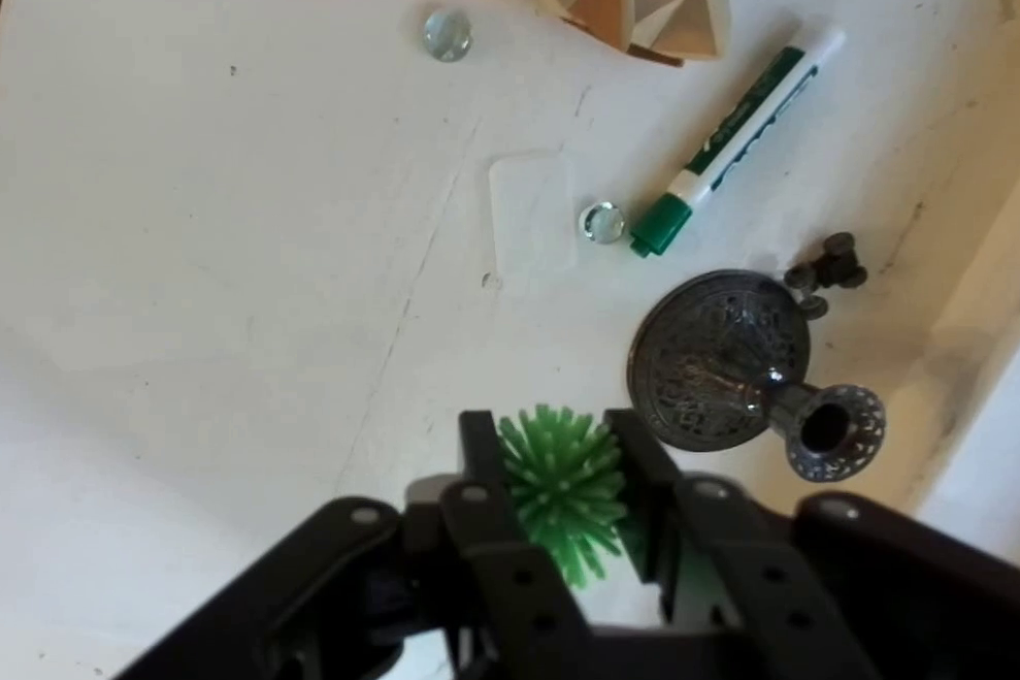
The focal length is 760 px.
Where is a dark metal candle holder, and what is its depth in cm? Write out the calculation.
Position in the image: (722, 345)
Edge pixels: (685, 449), (809, 343)
Span in the image = √((809 - 685)² + (449 - 343)²) = 163 px
True span ≈ 7.9 cm
Depth = focal length · true span / span in the image = 760 · 7.9 / 163 = 36.8 cm
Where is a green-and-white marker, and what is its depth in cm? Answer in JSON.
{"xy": [818, 40], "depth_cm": 31.2}
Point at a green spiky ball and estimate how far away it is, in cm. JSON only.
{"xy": [561, 453], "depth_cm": 15.7}
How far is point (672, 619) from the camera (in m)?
0.129
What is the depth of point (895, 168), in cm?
35.0
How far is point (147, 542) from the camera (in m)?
0.355
